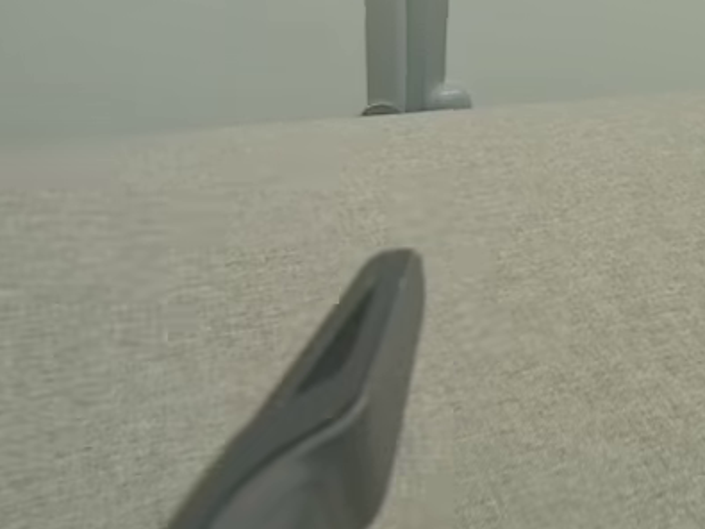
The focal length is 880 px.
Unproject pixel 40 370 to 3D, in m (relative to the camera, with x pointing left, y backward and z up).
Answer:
(0.077, -0.247, -0.027)

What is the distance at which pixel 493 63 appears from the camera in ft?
2.390

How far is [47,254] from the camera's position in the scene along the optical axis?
29.4 cm

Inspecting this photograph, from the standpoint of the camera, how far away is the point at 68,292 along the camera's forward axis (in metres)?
0.277

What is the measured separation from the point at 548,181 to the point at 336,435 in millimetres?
266

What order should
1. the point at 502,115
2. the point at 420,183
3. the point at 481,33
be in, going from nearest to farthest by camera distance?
the point at 420,183 → the point at 502,115 → the point at 481,33

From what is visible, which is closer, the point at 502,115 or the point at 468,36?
the point at 502,115

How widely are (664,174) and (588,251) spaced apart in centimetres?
7.6

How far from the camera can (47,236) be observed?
0.304 m

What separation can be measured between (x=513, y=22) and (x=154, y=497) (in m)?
0.587

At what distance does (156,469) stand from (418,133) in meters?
0.202

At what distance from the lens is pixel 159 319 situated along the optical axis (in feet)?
0.865

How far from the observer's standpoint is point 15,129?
26.60 inches

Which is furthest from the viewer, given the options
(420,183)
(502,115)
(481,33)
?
(481,33)

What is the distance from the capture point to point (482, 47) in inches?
28.32

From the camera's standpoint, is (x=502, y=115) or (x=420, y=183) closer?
(x=420, y=183)

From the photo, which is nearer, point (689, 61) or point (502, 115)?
point (502, 115)

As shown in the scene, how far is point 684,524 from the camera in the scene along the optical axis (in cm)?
19.1

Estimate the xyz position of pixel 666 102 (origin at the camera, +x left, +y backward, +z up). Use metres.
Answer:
(-0.157, -0.418, 0.082)

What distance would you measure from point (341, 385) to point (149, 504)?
0.136 m

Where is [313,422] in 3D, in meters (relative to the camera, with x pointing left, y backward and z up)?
(0.003, -0.082, -0.014)

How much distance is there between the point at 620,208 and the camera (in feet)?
1.019

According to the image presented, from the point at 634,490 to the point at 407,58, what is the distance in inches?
21.90
